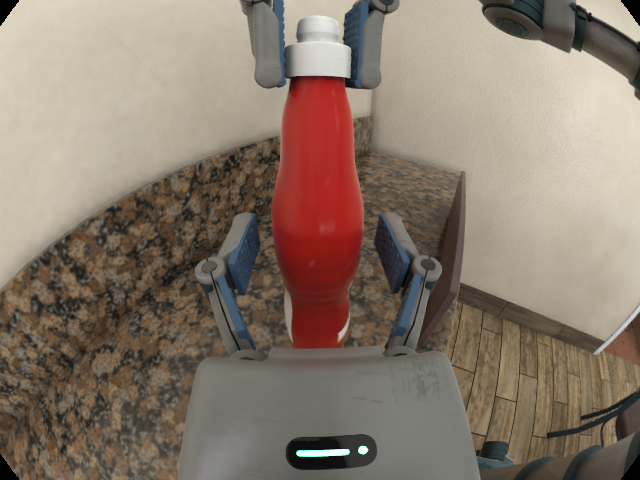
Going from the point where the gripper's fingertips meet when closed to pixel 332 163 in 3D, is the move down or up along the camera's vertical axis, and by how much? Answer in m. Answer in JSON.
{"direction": "up", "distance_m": 0.029}

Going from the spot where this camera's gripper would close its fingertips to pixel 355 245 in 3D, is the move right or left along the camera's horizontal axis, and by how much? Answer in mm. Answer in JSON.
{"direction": "right", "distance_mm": 18}

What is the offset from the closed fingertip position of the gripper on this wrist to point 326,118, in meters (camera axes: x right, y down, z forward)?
(0.004, -0.047, -0.051)

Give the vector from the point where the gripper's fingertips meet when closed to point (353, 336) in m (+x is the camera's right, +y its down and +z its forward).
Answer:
(0.048, 0.138, 0.169)

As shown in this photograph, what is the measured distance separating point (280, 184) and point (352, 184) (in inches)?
1.24

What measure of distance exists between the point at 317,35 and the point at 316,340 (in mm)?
172

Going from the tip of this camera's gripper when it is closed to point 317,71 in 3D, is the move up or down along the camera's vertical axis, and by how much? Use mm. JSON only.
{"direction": "up", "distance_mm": 65}

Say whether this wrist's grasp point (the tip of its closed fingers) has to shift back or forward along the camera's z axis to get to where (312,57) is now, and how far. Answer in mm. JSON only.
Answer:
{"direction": "back", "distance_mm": 65}

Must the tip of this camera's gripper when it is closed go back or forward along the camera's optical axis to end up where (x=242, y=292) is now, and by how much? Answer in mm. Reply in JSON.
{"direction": "back", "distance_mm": 24}

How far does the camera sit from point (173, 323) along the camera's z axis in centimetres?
30.2

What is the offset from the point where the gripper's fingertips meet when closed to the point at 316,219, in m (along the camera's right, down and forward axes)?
(0.000, -0.006, -0.042)

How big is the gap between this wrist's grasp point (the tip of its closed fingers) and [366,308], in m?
0.246

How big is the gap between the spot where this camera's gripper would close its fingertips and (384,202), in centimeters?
53.1

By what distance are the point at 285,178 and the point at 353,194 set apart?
30mm

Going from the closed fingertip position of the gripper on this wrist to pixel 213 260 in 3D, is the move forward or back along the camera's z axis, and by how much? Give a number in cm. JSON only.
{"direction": "back", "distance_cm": 3.7}

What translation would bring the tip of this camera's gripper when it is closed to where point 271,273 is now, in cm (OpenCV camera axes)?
(-8.5, 6.2, 26.6)

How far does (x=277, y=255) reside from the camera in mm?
116

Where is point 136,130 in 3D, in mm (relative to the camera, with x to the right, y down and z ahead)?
(-283, -169, 250)

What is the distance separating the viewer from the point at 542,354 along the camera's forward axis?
0.802 meters

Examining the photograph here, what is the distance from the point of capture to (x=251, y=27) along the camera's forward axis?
0.065m
